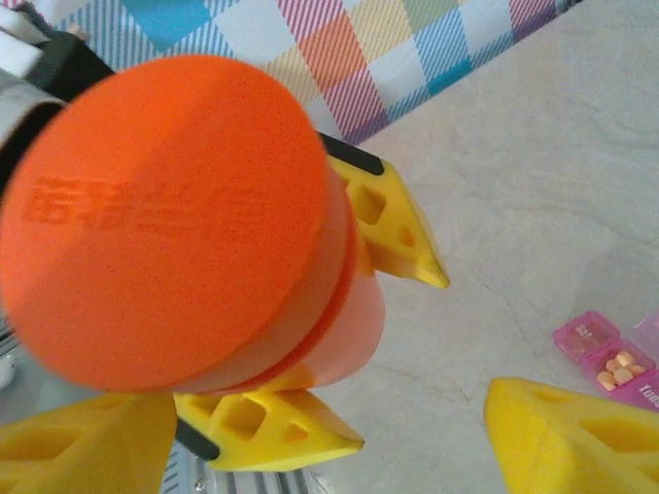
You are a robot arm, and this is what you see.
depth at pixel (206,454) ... 10.8 centimeters
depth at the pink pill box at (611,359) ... 29.1 centimeters
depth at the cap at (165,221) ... 5.5 centimeters
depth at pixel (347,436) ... 10.7 centimeters
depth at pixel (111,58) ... 53.3 centimeters
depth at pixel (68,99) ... 10.0 centimeters
